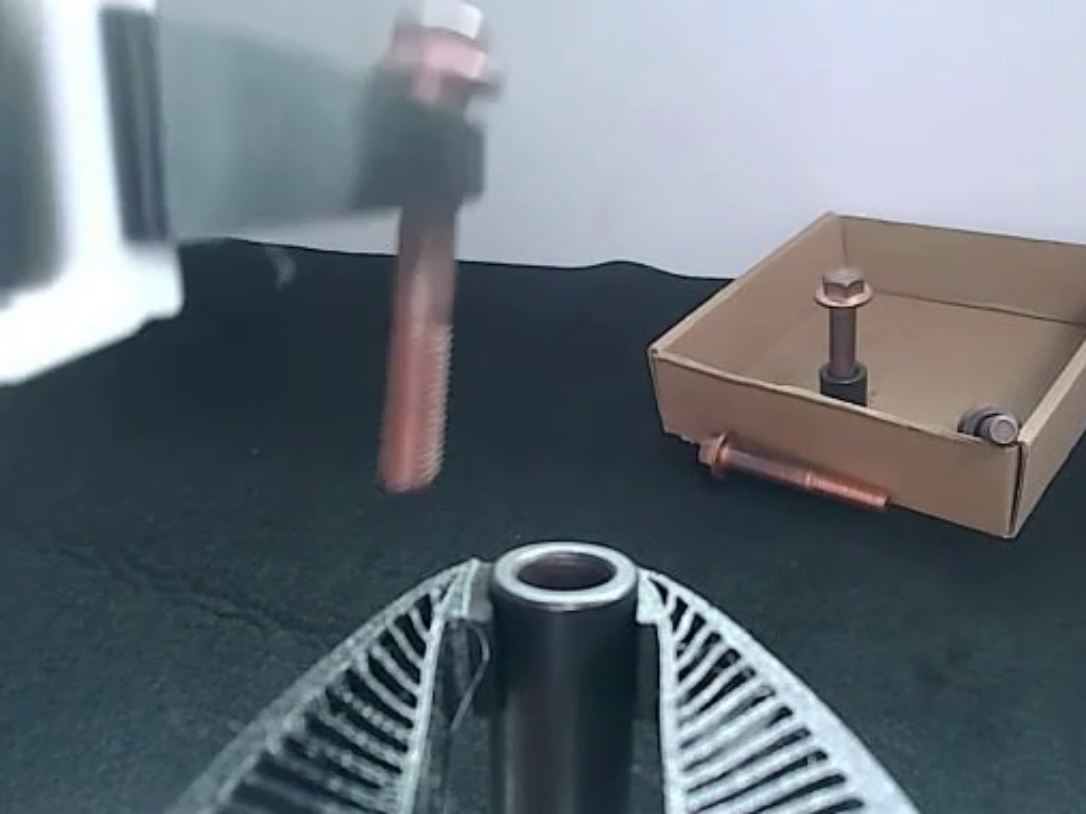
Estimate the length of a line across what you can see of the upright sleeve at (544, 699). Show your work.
Actual span ~ 1.9 cm
Edge pixels: (490, 700), (634, 698)
Span in the image = sqrt((634 - 490)**2 + (700 - 698)**2) = 144 px
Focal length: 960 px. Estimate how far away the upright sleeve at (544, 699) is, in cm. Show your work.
Distance from the camera = focal length * actual span / span in the image = 960 * 1.9 / 144 = 12.7 cm
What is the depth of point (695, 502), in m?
0.396
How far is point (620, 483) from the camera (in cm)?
41.5
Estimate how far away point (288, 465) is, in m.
0.466
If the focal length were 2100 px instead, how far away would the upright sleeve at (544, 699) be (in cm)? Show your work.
Distance from the camera = focal length * actual span / span in the image = 2100 * 1.9 / 144 = 27.7 cm
